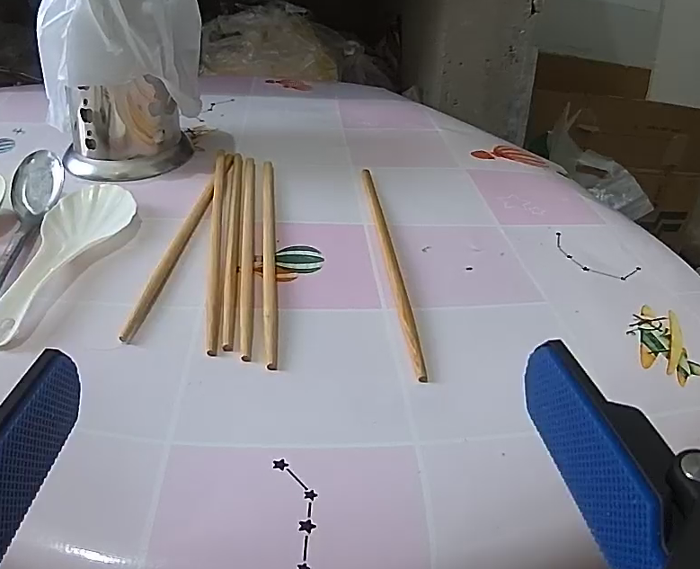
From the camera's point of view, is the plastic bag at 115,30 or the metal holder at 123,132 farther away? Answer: The metal holder.
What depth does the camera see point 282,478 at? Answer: Roughly 20.3 centimeters.
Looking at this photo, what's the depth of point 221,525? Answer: Roughly 18.2 centimeters.
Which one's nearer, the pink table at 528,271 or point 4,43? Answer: The pink table at 528,271.
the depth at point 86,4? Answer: Roughly 32.7 centimeters.
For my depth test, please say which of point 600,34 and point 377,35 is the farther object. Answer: Point 600,34.
